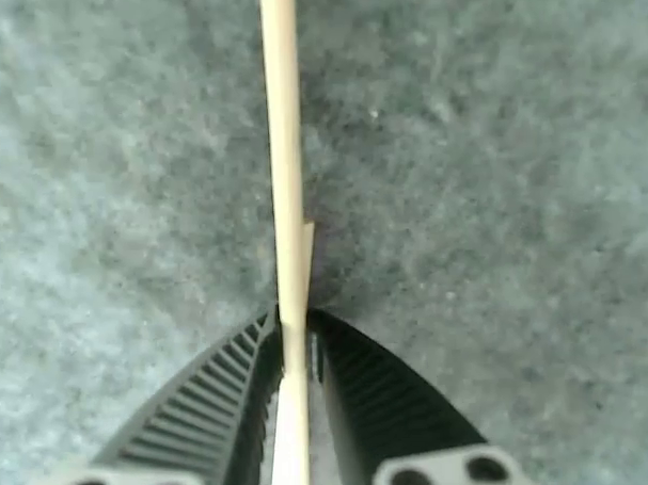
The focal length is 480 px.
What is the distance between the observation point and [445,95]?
98mm

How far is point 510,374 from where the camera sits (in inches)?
5.26

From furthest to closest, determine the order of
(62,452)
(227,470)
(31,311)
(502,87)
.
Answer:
(62,452)
(31,311)
(502,87)
(227,470)

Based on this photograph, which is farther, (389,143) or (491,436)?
(491,436)

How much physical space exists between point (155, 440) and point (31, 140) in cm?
6.5

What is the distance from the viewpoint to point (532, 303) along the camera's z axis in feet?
0.403

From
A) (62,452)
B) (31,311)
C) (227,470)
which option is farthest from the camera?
(62,452)

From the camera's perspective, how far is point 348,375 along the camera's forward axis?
9.9 cm

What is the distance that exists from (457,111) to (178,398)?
8.0 centimetres

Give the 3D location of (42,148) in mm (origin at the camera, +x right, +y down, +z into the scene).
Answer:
(-59, -20, 100)

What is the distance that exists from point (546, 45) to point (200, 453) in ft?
0.323

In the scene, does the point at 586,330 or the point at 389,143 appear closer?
the point at 389,143

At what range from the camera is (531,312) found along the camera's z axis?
4.89 inches

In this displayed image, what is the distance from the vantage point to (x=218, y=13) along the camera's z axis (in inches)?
3.54

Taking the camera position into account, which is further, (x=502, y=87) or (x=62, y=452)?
(x=62, y=452)

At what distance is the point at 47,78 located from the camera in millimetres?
94

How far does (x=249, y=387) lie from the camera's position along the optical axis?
9.6 centimetres

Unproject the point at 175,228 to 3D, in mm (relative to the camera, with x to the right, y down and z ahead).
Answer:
(-34, -3, 110)

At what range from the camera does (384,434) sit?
8.4cm

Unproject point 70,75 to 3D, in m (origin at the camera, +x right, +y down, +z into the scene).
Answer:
(-0.049, -0.033, 0.094)

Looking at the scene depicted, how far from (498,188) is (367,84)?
3.8cm

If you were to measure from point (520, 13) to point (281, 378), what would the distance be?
0.095 m
